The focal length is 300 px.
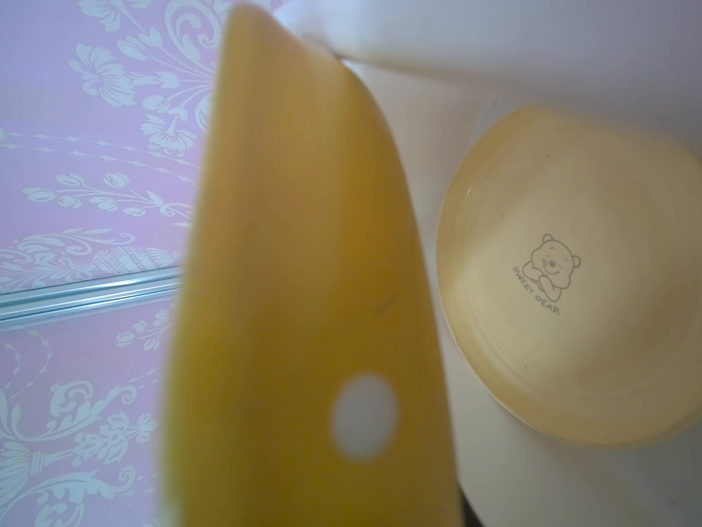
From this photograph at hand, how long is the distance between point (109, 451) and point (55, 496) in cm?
6.0

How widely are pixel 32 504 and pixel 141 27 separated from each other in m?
0.52

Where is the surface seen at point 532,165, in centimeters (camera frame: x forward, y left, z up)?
(16.1, -10.6, 5.4)

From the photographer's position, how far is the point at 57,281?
49.1 centimetres

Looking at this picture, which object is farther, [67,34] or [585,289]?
[67,34]

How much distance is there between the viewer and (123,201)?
39.6 cm

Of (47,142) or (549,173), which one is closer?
(549,173)

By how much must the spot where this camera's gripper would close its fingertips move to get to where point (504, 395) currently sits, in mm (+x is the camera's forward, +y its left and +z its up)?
(94, -94, -33)

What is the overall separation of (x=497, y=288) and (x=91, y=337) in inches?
23.14

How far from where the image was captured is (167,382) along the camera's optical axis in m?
0.08

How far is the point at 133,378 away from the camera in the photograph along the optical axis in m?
0.48

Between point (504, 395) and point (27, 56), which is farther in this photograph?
point (27, 56)

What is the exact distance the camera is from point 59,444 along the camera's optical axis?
435 millimetres

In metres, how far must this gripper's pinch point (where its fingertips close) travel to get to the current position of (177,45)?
0.33

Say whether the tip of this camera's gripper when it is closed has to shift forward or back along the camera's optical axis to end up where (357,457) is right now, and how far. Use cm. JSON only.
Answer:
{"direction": "back", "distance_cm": 2.4}

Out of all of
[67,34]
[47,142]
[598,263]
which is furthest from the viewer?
[47,142]

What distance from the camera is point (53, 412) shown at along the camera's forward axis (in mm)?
450

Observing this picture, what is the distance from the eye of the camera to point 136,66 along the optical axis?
0.28 m

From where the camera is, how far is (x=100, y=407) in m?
0.46

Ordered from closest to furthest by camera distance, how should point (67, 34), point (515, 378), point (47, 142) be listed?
1. point (515, 378)
2. point (67, 34)
3. point (47, 142)

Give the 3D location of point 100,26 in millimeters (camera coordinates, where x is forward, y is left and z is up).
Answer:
(248, 194, 174)

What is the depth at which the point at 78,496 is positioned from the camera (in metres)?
0.41

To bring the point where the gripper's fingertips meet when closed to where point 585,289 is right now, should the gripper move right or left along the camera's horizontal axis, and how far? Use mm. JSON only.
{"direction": "right", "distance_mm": 120}

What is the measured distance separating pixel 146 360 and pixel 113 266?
0.15 meters

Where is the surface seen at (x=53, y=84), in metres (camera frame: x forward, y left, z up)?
(0.275, 0.251, 0.143)

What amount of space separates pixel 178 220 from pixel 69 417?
290mm
